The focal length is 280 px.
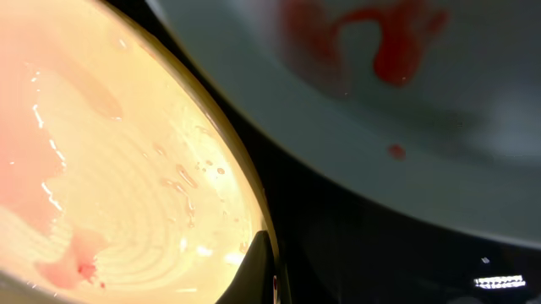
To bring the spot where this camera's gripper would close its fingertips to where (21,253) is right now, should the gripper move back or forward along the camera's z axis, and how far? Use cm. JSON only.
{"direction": "forward", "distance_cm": 4.1}

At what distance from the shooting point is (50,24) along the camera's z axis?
3.12 inches

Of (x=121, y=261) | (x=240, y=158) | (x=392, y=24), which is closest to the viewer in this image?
(x=392, y=24)

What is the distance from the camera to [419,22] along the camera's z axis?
65 mm

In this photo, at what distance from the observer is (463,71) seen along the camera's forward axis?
0.226 feet

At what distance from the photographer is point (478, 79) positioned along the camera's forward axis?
69 millimetres

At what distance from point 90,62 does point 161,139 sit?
0.031 m

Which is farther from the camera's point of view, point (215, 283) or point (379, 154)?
point (215, 283)

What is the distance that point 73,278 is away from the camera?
13.9 cm

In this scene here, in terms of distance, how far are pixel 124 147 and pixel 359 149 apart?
80mm

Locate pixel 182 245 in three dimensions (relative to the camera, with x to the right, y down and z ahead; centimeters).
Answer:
(-3.6, 3.9, 11.3)

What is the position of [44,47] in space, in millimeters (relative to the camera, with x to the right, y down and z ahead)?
(-68, -32, 83)

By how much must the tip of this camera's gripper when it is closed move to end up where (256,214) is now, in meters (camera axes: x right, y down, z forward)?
(-0.004, -0.012, 0.005)

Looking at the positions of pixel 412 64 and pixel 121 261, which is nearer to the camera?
pixel 412 64

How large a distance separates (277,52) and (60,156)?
3.59 inches

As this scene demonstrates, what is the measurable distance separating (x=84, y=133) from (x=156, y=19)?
0.051 m

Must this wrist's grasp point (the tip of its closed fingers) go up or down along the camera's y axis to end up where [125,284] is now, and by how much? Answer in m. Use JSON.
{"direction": "down", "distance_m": 0.030}

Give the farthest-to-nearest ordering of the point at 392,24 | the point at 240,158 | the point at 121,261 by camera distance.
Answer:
the point at 121,261, the point at 240,158, the point at 392,24

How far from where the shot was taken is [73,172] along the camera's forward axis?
10.6 cm

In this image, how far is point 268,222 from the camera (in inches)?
3.78

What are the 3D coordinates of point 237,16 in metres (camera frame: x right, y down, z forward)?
(-0.008, -0.034, 0.070)

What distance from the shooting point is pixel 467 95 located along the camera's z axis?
71mm

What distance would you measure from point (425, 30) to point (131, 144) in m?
0.095

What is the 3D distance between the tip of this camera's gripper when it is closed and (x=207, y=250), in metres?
0.030

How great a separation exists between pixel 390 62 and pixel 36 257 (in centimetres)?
18.0

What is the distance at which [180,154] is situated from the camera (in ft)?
0.313

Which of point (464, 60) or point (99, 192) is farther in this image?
point (99, 192)
